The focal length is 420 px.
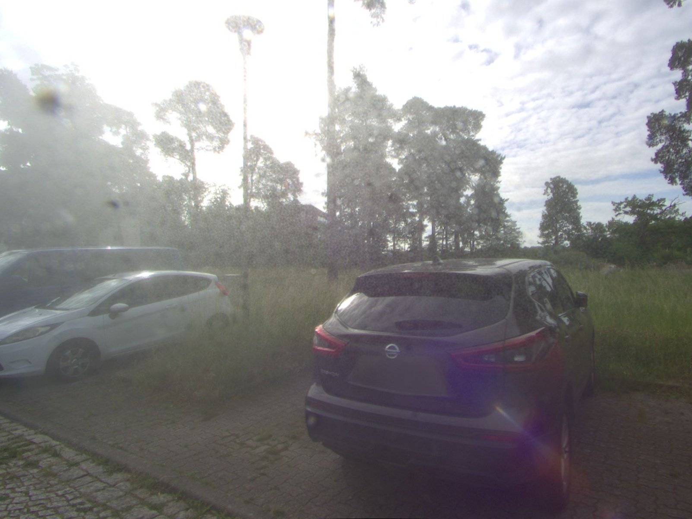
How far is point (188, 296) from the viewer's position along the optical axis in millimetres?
7899

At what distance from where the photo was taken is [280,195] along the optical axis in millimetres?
64662

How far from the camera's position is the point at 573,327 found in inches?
125

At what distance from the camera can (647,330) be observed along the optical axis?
6.11m

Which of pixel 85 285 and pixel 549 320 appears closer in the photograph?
pixel 549 320

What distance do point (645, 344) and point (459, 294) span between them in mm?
4871

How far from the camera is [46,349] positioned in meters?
6.01

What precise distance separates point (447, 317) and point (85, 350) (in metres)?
5.31

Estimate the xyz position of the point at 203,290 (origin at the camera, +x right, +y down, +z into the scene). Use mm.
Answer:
(-2664, 562, 8221)

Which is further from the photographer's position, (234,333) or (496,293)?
(234,333)

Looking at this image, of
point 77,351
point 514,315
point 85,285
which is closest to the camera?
point 514,315

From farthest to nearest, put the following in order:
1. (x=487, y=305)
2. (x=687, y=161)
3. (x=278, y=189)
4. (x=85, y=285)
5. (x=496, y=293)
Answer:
1. (x=278, y=189)
2. (x=687, y=161)
3. (x=85, y=285)
4. (x=487, y=305)
5. (x=496, y=293)

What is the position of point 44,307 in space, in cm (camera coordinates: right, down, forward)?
(-470, 72, 697)

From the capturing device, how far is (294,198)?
68879mm

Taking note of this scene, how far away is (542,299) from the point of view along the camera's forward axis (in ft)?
9.49

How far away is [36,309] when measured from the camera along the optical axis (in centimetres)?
682

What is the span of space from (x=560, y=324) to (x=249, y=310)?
4956 millimetres

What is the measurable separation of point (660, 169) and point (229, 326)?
4484 centimetres

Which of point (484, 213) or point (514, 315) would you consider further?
point (484, 213)

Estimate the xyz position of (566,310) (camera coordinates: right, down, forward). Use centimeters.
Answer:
(187, 41, 348)

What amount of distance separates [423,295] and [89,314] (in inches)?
221

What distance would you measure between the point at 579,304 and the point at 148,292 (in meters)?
7.45

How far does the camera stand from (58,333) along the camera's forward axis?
6135 millimetres
